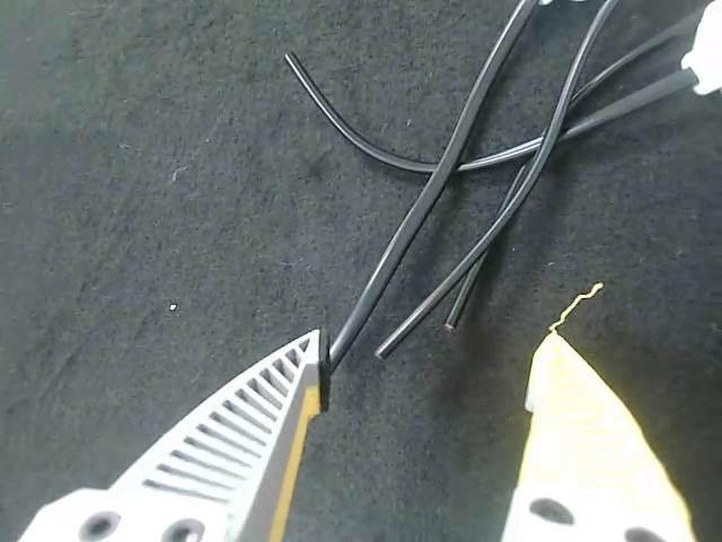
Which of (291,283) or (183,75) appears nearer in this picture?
(291,283)

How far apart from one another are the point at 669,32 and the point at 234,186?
0.147 metres

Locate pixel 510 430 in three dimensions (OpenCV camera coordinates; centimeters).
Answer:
(4.4, 4.5, 13.9)

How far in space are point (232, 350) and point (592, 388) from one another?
0.366 ft

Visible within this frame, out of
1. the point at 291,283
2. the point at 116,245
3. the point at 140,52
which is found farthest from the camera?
the point at 140,52

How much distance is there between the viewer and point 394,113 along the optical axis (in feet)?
0.573

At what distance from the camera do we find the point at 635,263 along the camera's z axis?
0.140 metres

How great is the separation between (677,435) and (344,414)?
0.286 ft

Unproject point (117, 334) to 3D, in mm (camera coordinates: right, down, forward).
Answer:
(-84, 25, 188)

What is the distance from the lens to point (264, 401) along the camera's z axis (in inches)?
3.97

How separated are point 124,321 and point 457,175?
0.422 feet

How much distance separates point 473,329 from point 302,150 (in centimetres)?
8.6

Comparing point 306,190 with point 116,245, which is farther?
point 116,245

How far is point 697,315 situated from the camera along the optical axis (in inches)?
5.21

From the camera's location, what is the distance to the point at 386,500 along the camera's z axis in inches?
5.71

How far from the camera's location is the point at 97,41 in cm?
23.2

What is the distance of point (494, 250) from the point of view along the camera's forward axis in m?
0.153

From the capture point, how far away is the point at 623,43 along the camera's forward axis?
0.155 metres

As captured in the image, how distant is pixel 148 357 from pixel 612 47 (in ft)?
0.595

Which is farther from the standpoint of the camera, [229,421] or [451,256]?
[451,256]

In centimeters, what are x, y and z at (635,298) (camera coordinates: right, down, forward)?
(7.7, 0.9, 13.8)

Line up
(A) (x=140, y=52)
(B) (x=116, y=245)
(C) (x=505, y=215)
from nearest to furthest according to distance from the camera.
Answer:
(C) (x=505, y=215) → (B) (x=116, y=245) → (A) (x=140, y=52)

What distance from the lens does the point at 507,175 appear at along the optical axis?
15.7cm
